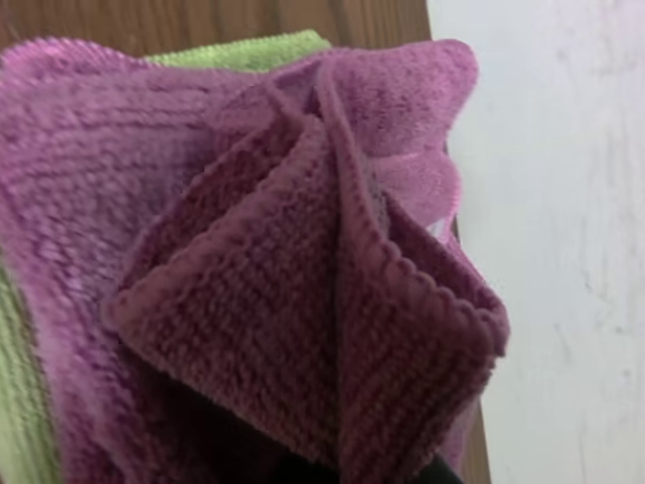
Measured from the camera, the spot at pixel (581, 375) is 0.270 m away.
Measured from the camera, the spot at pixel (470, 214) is 0.284 m away.
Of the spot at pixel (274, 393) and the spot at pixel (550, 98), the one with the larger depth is the spot at pixel (550, 98).
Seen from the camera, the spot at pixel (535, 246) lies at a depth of 0.266 m.
